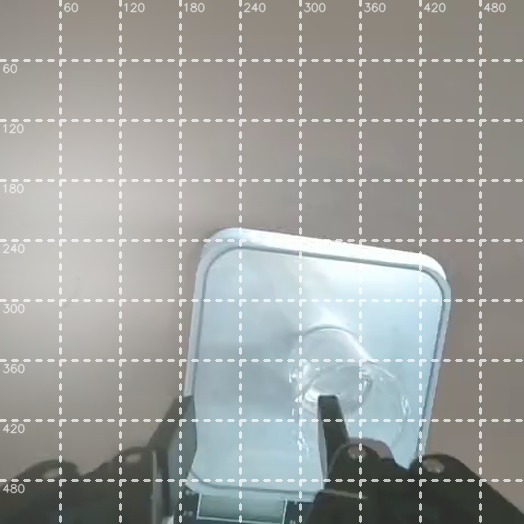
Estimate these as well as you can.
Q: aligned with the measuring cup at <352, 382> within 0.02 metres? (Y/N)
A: N.
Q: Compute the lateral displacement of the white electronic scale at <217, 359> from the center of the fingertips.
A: 0.027 metres to the left.
